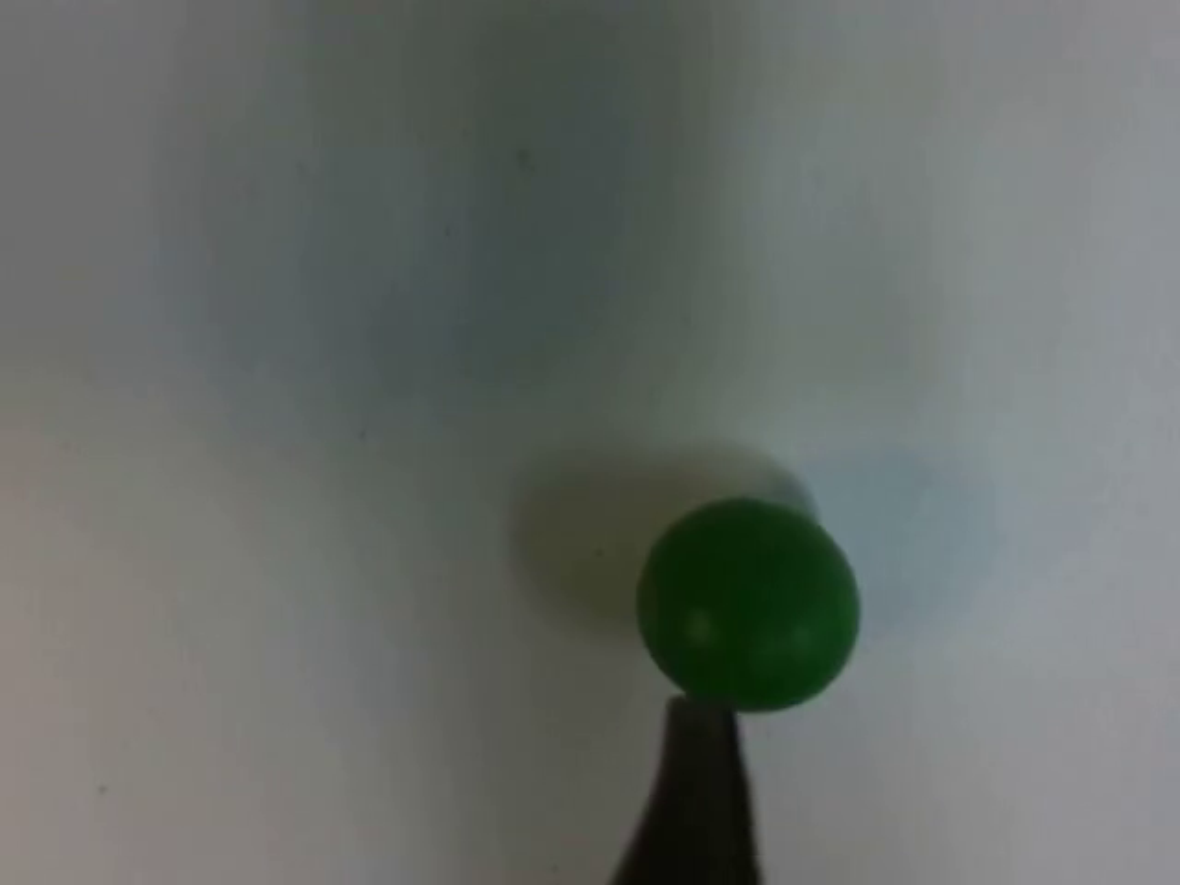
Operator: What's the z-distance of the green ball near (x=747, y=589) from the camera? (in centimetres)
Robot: approx. 21.8 centimetres
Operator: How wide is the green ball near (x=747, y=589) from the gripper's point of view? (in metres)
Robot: approx. 0.044 metres
